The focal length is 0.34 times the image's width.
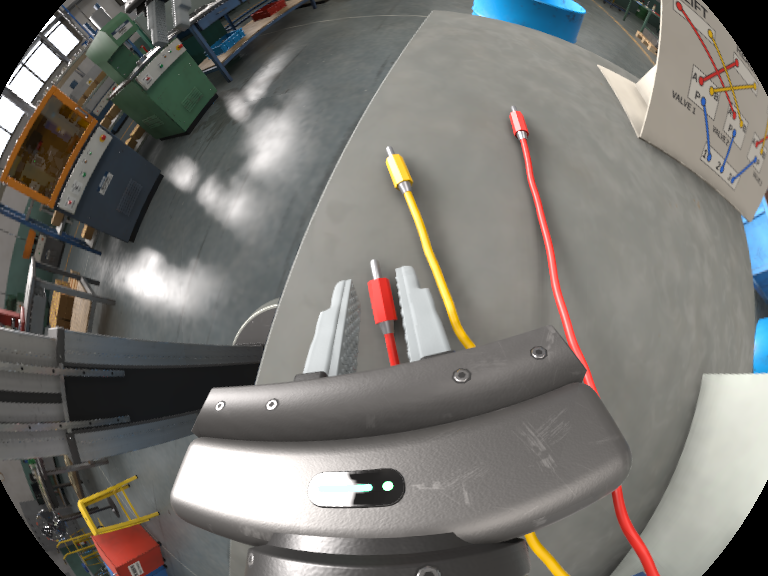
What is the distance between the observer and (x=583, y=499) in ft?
0.079

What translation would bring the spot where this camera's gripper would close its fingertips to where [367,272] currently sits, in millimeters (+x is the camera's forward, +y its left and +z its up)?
(32, 8, 11)

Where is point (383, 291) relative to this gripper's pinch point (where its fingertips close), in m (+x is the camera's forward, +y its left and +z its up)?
(0.014, -0.003, -0.002)

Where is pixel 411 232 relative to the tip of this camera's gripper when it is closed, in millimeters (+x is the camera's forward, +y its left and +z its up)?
(34, -24, 41)

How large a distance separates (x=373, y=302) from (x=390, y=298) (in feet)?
0.037

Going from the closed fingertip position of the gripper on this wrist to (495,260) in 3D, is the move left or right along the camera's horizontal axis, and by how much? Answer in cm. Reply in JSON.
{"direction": "right", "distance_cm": 8.4}

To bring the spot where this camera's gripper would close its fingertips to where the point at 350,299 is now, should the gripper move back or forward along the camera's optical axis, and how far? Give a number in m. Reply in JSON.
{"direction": "back", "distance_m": 0.021}

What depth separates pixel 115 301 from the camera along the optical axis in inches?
51.51

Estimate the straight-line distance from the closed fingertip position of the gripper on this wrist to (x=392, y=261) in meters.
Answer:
0.038

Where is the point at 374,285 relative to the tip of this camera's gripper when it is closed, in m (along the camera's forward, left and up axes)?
(0.015, 0.002, 0.002)

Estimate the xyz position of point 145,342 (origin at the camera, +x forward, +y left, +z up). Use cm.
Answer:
(33.7, 45.5, -10.4)

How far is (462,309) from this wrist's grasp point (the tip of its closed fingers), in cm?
6.2

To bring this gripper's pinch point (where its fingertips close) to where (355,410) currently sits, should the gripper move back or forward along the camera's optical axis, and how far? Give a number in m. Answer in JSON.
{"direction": "back", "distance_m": 0.097}

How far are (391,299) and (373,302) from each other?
0.039ft

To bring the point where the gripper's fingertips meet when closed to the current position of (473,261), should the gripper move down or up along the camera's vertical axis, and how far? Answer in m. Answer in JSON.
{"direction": "up", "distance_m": 0.019}

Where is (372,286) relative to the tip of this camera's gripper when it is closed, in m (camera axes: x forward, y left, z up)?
(0.016, 0.004, 0.001)

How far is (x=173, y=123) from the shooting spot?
53.21 inches

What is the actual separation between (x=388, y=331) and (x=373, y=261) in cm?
4.8

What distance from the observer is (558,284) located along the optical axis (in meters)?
0.144

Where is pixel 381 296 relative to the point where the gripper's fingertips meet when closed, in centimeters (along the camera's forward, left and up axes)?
(1.2, -0.2, -0.5)
